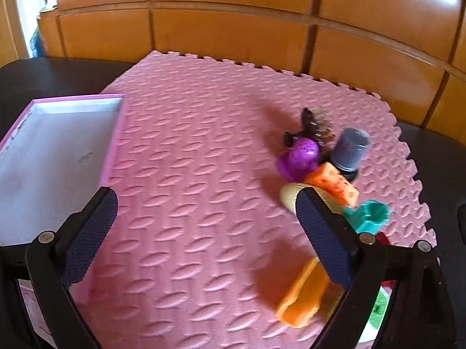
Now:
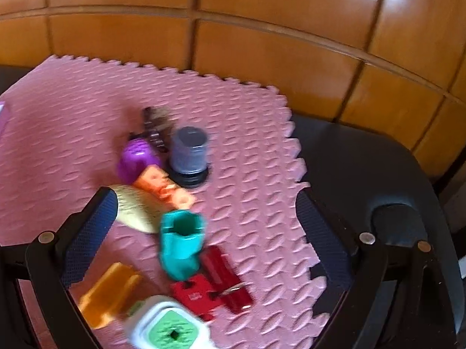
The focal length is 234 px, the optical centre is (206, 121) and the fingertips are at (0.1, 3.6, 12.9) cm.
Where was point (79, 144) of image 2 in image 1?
[228, 142]
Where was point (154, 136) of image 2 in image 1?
[318, 137]
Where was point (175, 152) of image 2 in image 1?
[343, 151]
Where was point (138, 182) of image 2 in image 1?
[313, 180]
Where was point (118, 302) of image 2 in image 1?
[318, 298]
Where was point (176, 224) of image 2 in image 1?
[372, 212]
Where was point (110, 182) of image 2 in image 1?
[278, 181]
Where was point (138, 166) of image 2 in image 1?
[310, 165]
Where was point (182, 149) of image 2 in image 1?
[351, 148]
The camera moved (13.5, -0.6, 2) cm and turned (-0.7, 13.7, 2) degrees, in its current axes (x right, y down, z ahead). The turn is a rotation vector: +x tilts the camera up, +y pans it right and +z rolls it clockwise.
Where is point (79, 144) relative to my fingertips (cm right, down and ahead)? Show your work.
Same point in image 1: (228, 142)
Lens distortion: too large to triangulate
Depth: about 29.5 cm
Right of the camera: about -18.1 cm
Down from the camera: about 3.3 cm
From the fingertips = (right, down, depth) - fingertips = (-18.1, 3.3, 29.5) - (0.1, 3.6, 12.9) = (-18.2, -0.3, 16.6) cm
Between the fingers? no
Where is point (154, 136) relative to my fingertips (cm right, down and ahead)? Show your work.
Same point in image 1: (318, 137)
Lens distortion: too large to triangulate
Depth: about 27.3 cm
Right of the camera: about -6.2 cm
Down from the camera: about 1.9 cm
From the fingertips = (right, down, depth) - fingertips = (-6.2, 1.9, 27.3) - (0.1, 3.6, 12.9) = (-6.3, -1.7, 14.4) cm
Between the fingers? no
